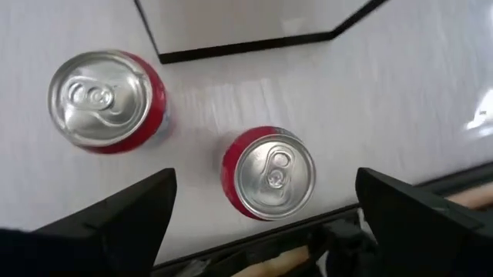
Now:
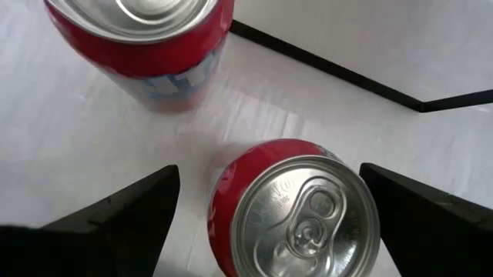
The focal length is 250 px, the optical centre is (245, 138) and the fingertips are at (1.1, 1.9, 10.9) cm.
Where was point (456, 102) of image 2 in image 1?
[354, 18]
